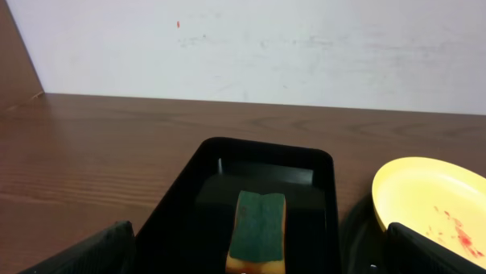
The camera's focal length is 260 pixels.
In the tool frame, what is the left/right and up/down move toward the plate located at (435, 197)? right by 8.8 inches / down by 5.2 inches
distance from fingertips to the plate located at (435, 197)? about 12.7 inches
